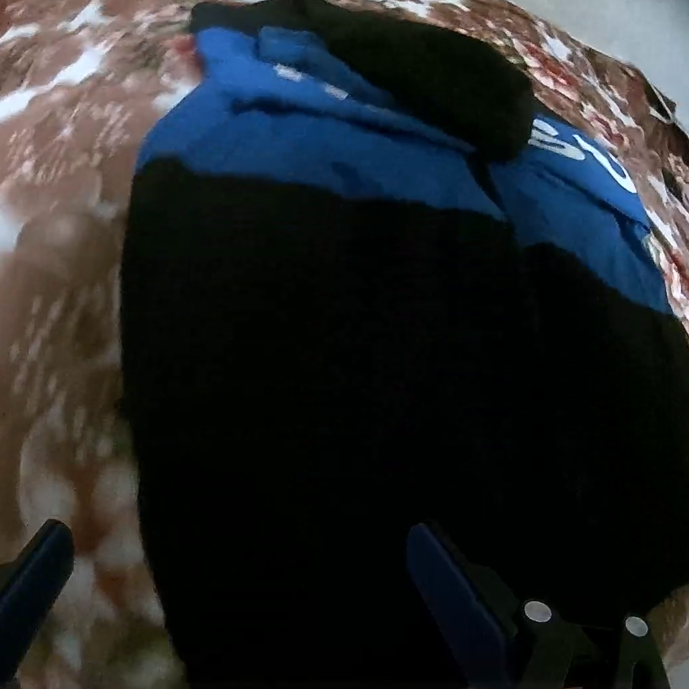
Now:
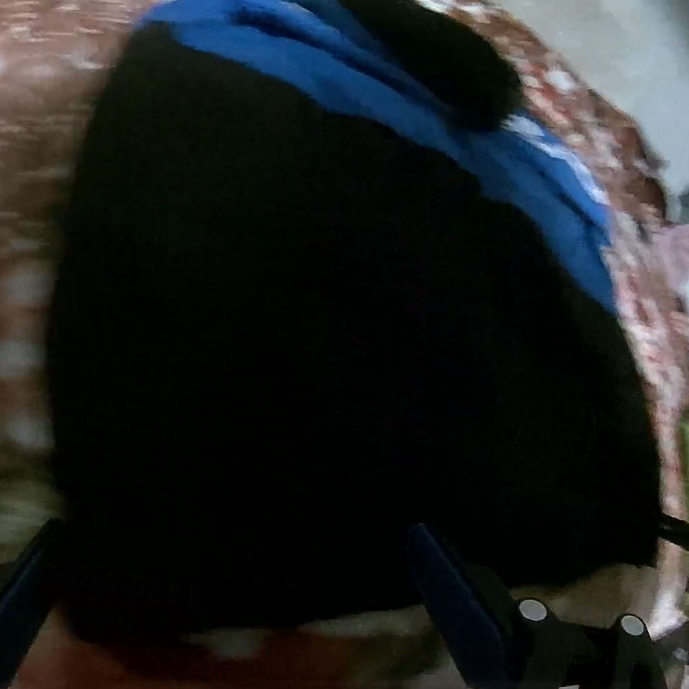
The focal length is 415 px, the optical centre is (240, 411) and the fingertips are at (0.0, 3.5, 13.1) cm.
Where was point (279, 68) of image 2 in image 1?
[295, 167]
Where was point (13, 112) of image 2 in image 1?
[46, 287]
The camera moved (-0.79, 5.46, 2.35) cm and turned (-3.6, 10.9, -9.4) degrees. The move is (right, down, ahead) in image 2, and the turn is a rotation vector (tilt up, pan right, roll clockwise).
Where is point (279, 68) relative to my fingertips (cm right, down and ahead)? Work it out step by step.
Match in image 1: (295, 167)
Lens distortion: too large to triangulate
Depth: about 19.4 cm
Right of the camera: about 2.5 cm
Down from the camera: about -21.7 cm
From the fingertips = (right, down, depth) - fingertips = (2.5, -21.7, 19.4) - (0.0, 3.5, 13.1) = (2.5, -25.2, 6.3) cm
If I closed now, would that point be between the fingertips? no
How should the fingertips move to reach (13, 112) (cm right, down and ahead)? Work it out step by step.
Match in image 1: (46, 287)
Lens distortion: too large to triangulate
Depth: about 14.1 cm
Right of the camera: about -11.2 cm
Down from the camera: about -14.7 cm
From the fingertips = (right, down, depth) - fingertips = (-11.2, -14.7, 14.1) - (0.0, 3.5, 13.1) = (-11.2, -18.2, 1.0) cm
If I closed now, would that point be between the fingertips? no
